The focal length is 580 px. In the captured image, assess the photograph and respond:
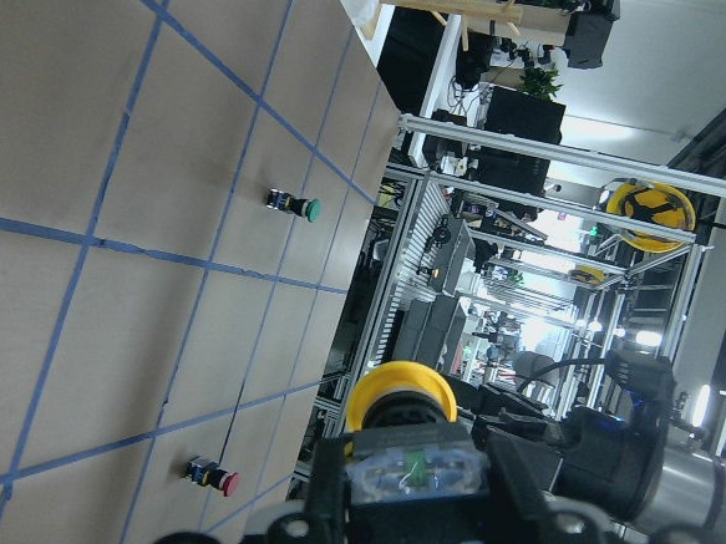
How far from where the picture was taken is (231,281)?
877 mm

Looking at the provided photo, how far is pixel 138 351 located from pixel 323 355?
2.505ft

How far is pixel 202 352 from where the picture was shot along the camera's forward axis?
0.854 meters

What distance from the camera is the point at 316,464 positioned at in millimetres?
143

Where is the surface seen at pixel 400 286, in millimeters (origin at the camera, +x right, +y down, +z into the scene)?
(139, 55, 2142)

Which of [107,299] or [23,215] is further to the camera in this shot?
[107,299]

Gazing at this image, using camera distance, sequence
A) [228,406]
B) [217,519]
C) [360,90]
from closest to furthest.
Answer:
[228,406]
[217,519]
[360,90]

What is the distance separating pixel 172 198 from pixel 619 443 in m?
0.533

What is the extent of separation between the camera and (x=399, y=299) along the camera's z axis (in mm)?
2165

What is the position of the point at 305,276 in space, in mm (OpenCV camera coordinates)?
(-116, 10, 1173)

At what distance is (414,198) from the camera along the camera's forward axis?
2.058m

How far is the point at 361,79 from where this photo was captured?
1.161m

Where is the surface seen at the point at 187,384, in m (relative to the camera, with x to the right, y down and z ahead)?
(-0.253, 0.162, 0.838)

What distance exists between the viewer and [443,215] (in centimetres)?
254.2

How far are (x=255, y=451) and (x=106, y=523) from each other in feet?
1.514

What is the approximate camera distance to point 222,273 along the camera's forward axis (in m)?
0.844

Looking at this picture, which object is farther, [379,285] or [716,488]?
[379,285]

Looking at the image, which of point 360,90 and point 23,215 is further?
point 360,90

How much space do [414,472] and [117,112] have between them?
1.727ft

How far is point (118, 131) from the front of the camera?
1.866 feet

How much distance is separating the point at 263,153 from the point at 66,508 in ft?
1.715

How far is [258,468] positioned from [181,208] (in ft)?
2.338

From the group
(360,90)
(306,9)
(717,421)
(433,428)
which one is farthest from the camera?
(717,421)
